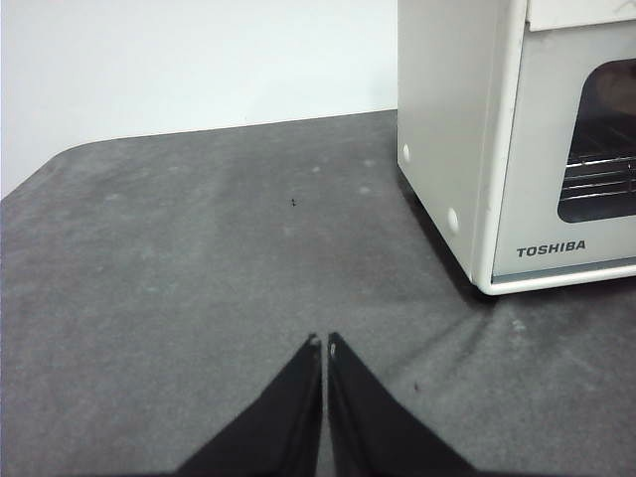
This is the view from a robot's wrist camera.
The z-distance from the camera to the surface at (449,325) is 294 millimetres.
The z-distance from the camera to the surface at (427,280) is 336 millimetres.
The z-distance from the camera to the surface at (492,161) is 231 millimetres.
The z-distance from the camera to the surface at (349,450) is 77 millimetres.
The z-distance from the camera to the surface at (236,167) is 560 millimetres.
The z-distance from the camera to the surface at (423,165) is 356 millimetres.
